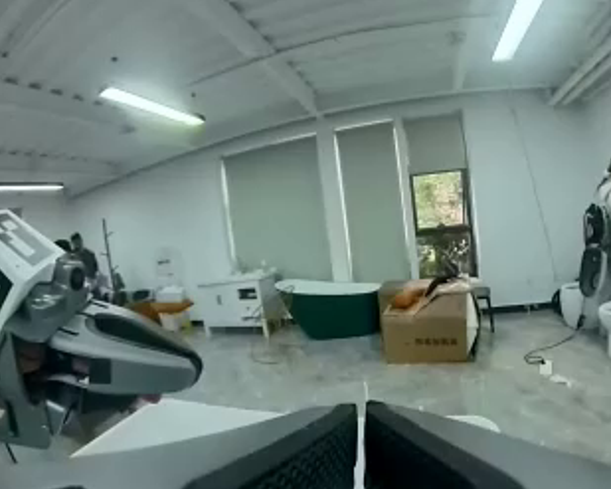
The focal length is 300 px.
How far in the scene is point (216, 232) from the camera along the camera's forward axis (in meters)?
4.50

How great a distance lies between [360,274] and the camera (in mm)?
3987

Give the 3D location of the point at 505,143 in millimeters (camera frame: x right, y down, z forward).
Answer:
(2476, -1308, 3135)

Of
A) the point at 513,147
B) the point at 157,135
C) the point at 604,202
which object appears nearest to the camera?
the point at 604,202

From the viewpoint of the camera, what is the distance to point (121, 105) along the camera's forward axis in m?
3.03

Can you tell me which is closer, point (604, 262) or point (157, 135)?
point (604, 262)

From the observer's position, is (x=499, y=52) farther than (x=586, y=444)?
Yes

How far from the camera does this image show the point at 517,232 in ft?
10.38

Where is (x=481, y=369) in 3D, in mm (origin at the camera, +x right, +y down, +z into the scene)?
(1440, 1061, 2107)

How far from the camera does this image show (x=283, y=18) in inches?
84.18

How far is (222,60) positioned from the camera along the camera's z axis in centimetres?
260.5

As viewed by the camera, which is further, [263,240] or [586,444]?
[263,240]

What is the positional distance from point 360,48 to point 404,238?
2329 millimetres

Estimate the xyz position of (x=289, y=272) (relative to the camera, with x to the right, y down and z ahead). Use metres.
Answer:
(-0.230, 0.392, 4.263)

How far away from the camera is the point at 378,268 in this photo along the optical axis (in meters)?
3.90

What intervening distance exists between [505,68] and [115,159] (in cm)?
585.0

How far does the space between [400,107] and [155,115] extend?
3.12 metres

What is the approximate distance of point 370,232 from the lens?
12.798 feet

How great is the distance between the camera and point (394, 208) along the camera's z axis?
3.77 m

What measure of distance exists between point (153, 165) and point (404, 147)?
3.97 m

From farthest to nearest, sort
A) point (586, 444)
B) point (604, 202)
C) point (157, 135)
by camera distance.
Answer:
point (157, 135), point (604, 202), point (586, 444)

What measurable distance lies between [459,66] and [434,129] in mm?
1076

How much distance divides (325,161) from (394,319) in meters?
2.35
